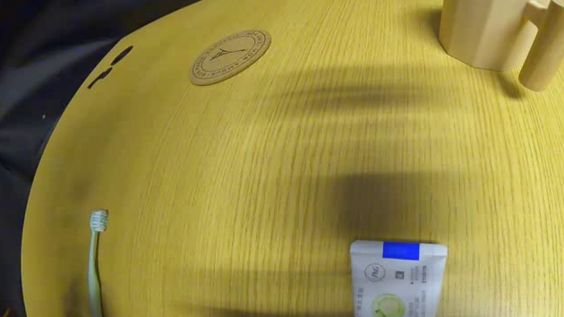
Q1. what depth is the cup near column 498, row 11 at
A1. 5.1 in

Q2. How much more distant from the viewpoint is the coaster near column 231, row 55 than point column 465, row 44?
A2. 4.6 in

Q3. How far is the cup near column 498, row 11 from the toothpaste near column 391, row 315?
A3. 8.5 in

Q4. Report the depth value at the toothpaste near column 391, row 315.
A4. 3.8 in

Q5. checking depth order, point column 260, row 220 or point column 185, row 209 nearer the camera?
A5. point column 260, row 220

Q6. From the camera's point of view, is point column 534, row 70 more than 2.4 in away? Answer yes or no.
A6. yes

